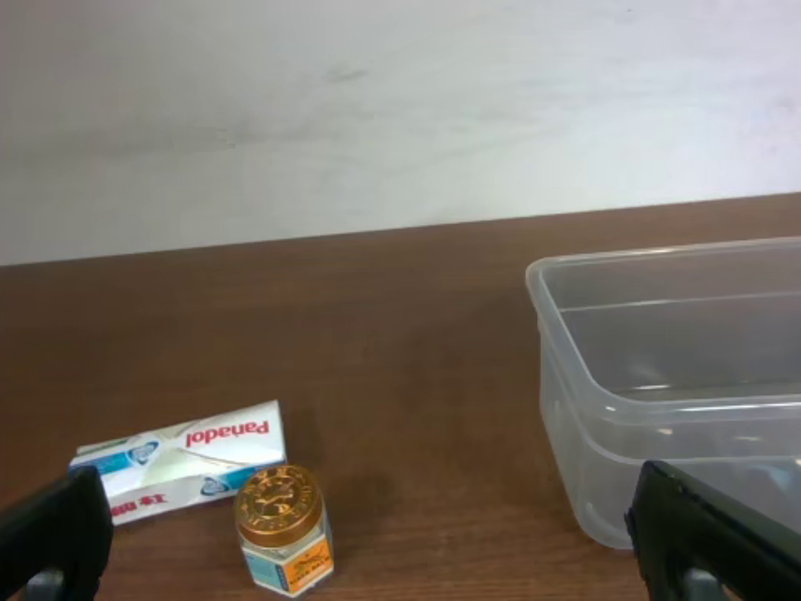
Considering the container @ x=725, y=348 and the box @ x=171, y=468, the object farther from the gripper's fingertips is the container.
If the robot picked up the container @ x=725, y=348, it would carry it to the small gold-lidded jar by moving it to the left in the frame.
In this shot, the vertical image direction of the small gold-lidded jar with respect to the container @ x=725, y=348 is down.
